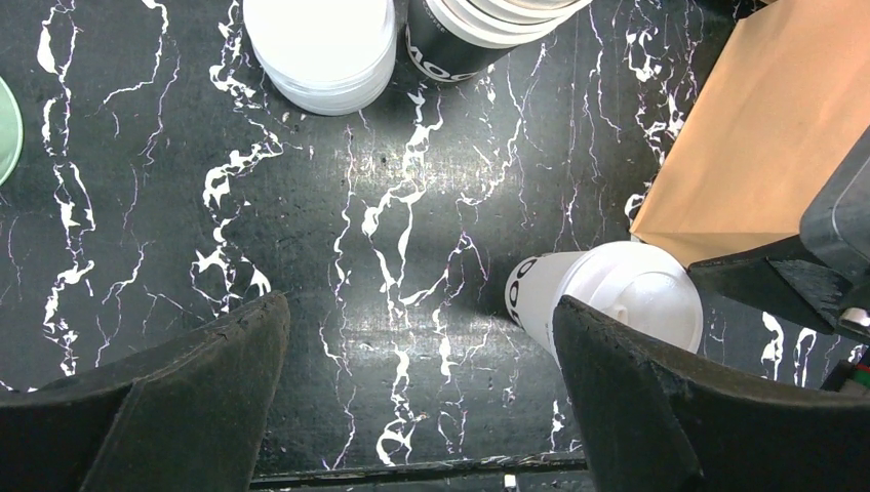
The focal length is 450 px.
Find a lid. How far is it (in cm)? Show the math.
Location: (321, 41)
Edges: (252, 42), (389, 42)
Size in the image = 389 − 252 = 137 px
Actual size ≈ 7.8 cm
Depth = focal length × actual size ÷ size in the image = 450 × 7.8 ÷ 137 = 25.6 cm
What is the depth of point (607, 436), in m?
0.11
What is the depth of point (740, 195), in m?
0.28
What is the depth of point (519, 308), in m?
0.31
